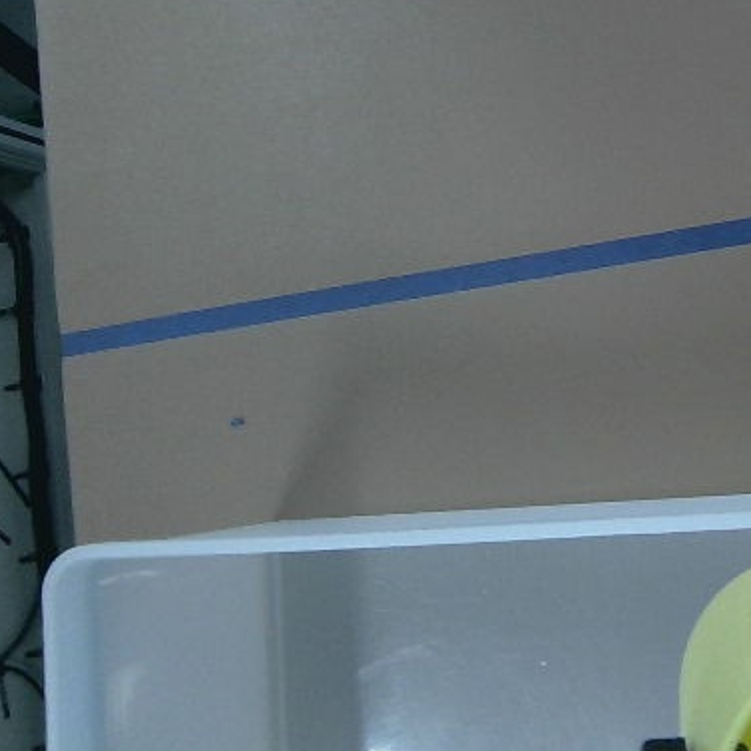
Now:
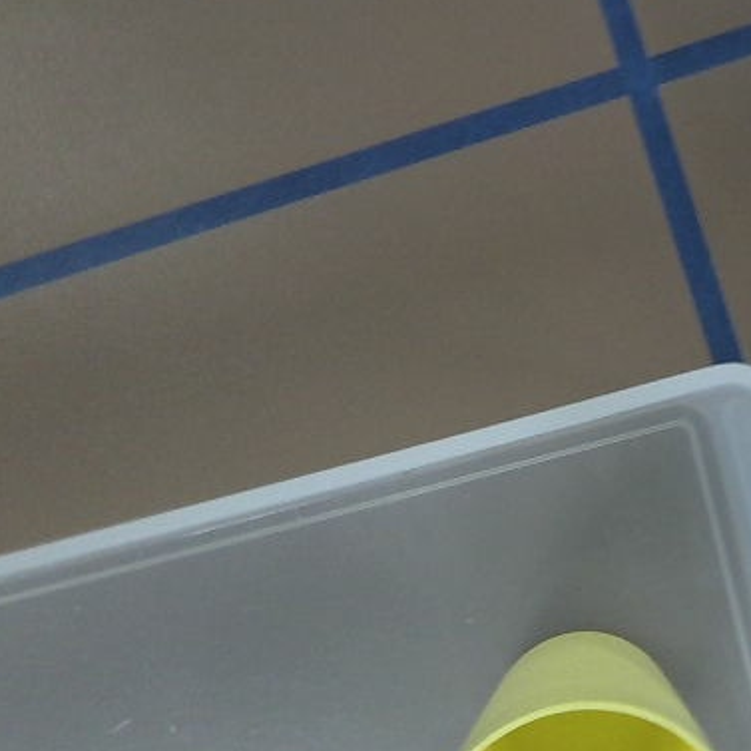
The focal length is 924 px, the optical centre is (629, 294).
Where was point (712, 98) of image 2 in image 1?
out of view
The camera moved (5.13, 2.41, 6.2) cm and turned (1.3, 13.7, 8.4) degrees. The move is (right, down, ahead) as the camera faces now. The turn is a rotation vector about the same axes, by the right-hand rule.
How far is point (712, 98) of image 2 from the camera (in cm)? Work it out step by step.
Same point in image 1: out of view, so can't triangulate
Estimated depth ≈ 29.4 cm
